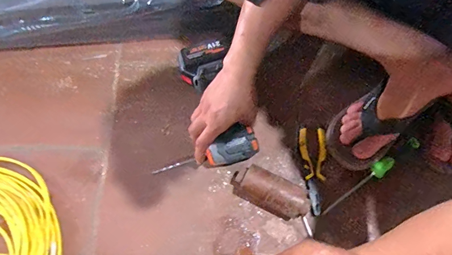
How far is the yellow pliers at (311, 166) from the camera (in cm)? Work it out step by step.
Edge pixels: (307, 128), (312, 215)
Actual span across the view: about 16.6 cm
Span in pixels = sqrt((312 - 307)^2 + (215 - 128)^2) = 87 px
Focal length: about 330 px
Distance = focal length * actual span / span in pixels = 330 * 16.6 / 87 = 63.0 cm
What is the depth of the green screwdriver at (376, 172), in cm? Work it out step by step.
Edge pixels: (323, 215), (386, 156)
Actual span across the view: about 15.8 cm
Span in pixels = sqrt((386 - 323)^2 + (215 - 156)^2) = 86 px
Distance = focal length * actual span / span in pixels = 330 * 15.8 / 86 = 60.6 cm
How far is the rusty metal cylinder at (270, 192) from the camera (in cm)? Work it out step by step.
Edge pixels: (233, 174), (308, 211)
Actual span across the view: about 15.1 cm
Span in pixels = sqrt((308 - 233)^2 + (211 - 174)^2) = 84 px
Distance = focal length * actual span / span in pixels = 330 * 15.1 / 84 = 59.3 cm
